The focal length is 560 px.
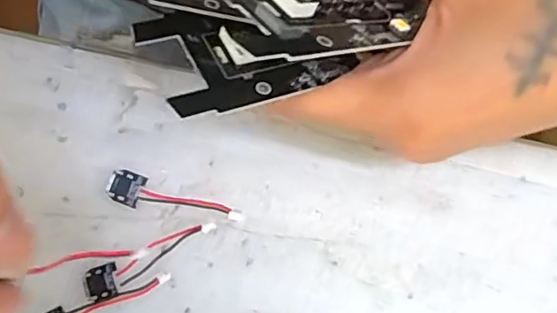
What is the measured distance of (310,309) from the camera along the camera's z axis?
0.201 metres

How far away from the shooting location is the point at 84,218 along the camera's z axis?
204 mm

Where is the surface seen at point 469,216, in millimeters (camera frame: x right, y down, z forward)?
(71, 22, 213)

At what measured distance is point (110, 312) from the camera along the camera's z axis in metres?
0.196

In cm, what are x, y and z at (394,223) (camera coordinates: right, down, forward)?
(4.3, 2.5, 21.1)

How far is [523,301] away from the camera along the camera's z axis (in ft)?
0.681

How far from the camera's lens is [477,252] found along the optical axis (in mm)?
210

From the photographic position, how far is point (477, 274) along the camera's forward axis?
0.680ft

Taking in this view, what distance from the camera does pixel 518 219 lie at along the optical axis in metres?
0.214

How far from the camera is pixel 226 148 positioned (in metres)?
0.214

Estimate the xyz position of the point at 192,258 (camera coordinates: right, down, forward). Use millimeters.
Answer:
(-32, 38, 204)

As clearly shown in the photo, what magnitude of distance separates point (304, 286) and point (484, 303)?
0.216ft

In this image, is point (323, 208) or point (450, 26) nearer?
point (450, 26)

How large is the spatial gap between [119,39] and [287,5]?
101mm

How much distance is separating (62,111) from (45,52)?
26mm

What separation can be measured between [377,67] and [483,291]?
0.317ft

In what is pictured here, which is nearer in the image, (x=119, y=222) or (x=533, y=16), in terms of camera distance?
(x=533, y=16)

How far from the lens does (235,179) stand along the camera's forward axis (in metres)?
0.211

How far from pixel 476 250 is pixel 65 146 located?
159mm

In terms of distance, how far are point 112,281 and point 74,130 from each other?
0.196ft
